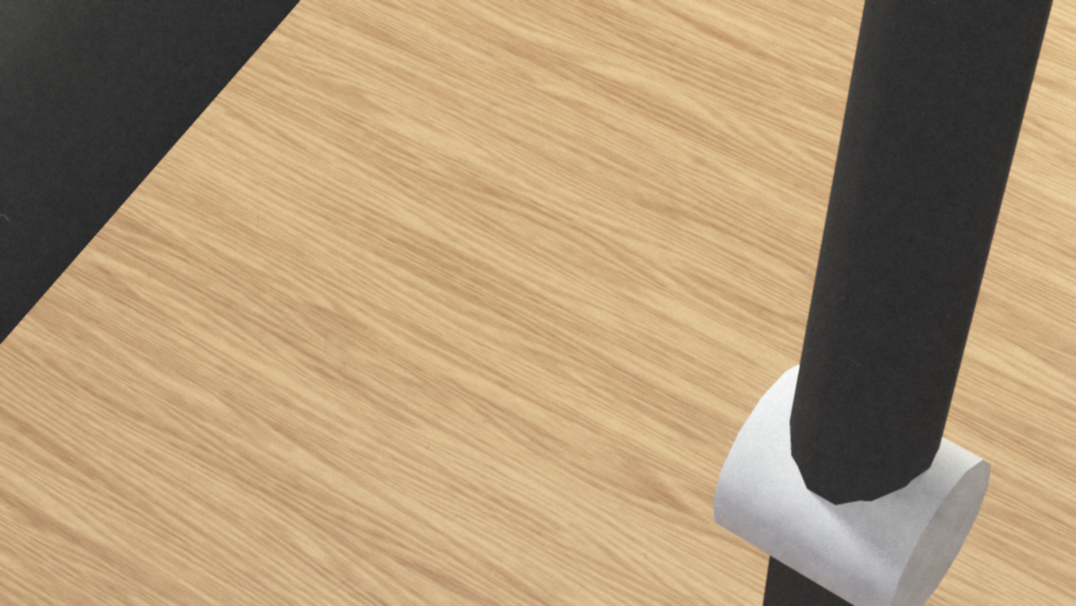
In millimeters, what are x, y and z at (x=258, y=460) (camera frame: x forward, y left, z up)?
(958, 123, -69)

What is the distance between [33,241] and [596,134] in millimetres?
832

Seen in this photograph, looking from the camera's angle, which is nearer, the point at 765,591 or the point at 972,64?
the point at 972,64

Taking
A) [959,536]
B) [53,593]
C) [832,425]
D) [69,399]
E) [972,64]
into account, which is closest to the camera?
[972,64]

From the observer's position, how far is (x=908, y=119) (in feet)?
1.988

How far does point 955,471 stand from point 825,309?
83 millimetres

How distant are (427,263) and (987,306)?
0.870ft

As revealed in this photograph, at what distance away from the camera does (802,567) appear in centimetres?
74.0

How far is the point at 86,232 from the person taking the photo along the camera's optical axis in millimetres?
292

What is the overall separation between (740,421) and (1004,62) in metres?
0.404

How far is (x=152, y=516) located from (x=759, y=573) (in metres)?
0.260

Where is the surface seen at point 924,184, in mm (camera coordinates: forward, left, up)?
(619, -110, 34)

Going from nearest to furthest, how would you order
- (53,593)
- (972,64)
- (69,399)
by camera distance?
1. (972,64)
2. (53,593)
3. (69,399)

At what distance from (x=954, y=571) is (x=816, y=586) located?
186 millimetres

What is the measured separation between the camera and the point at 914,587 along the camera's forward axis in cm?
73.4

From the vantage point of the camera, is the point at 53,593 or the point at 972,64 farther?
the point at 53,593

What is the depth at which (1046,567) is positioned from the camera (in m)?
0.922

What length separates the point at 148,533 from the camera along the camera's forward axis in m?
0.930

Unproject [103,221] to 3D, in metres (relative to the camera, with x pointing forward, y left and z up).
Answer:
(0.295, 0.059, 0.011)

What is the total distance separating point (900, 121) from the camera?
608mm

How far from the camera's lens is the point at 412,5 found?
3.849 ft

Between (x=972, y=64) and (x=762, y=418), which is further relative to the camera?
(x=762, y=418)

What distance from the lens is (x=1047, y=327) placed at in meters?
1.016
